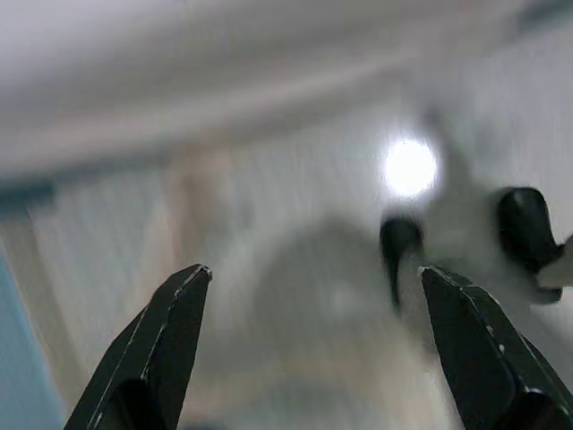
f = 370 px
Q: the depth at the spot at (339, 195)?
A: 62 cm
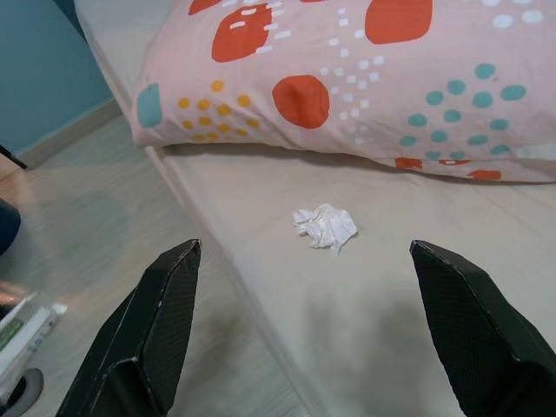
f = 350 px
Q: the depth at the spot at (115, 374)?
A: 6 cm
